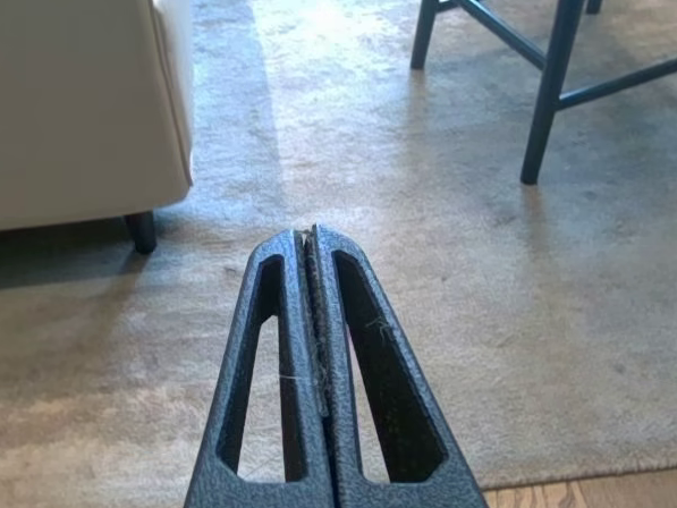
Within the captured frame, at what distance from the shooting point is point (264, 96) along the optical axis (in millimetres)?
1385

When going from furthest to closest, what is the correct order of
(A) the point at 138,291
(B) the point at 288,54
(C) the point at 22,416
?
(B) the point at 288,54, (A) the point at 138,291, (C) the point at 22,416

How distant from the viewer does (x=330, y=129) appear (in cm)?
131.8

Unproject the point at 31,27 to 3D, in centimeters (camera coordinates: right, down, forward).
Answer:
(-33.5, -24.6, 76.6)

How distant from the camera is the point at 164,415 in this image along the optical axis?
92.6 cm

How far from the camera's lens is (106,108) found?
855mm

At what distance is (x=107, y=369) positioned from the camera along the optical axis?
38.39 inches

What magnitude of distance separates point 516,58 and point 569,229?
444mm

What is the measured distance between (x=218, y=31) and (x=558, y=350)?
3.198 feet

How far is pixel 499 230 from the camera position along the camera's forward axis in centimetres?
114.5

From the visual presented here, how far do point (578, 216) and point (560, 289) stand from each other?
0.505 feet

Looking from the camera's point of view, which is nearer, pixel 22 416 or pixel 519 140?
pixel 22 416

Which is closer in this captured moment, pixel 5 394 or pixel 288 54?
pixel 5 394

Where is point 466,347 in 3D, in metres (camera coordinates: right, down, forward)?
(0.165, 0.126, 0.997)

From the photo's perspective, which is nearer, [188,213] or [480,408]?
[480,408]

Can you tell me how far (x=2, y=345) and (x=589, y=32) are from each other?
3.980ft

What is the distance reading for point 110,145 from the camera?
2.935 ft

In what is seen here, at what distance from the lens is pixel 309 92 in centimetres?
139.3

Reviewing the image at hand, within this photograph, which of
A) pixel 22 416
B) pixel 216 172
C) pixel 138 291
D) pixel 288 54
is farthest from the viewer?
pixel 288 54

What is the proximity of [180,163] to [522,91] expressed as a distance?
2.314 feet

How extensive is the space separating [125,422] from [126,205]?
0.290m

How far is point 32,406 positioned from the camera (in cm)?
93.5

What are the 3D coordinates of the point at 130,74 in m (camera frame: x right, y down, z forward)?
(-0.242, -0.207, 0.830)
